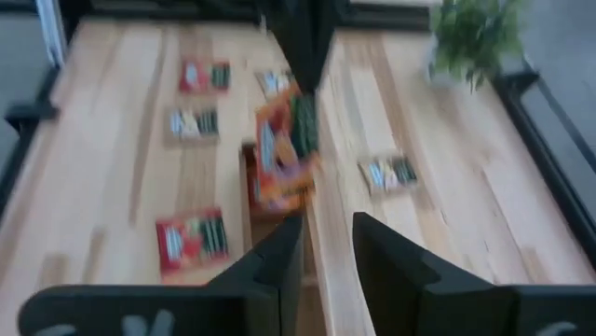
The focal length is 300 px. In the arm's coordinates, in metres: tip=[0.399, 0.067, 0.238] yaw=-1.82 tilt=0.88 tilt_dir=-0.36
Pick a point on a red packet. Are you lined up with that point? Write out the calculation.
Red packet: pixel (283, 154)
Spot straight below the gripper: (277, 301)
Gap right in the image: about -0.013 m
Gap up in the image: about 0.061 m
Image right, in the arm's axes = (cos(yaw), sin(yaw)) = (cos(-1.82), sin(-1.82)) = (-0.247, -0.969)
Image up, in the arm's axes = (-sin(yaw), cos(yaw)) = (0.969, -0.247)
Move = gap right * image right + gap up * image up = -0.013 * (-0.247, -0.969) + 0.061 * (0.969, -0.247) = (0.062, -0.002) m
New position = tip + move = (0.399, 0.067) + (0.062, -0.002) = (0.461, 0.065) m
Length of the move = sqrt(0.062^2 + (-0.002)^2) = 0.062 m
Lined up (within 0.02 m)? 0.062 >= 0.02, so no
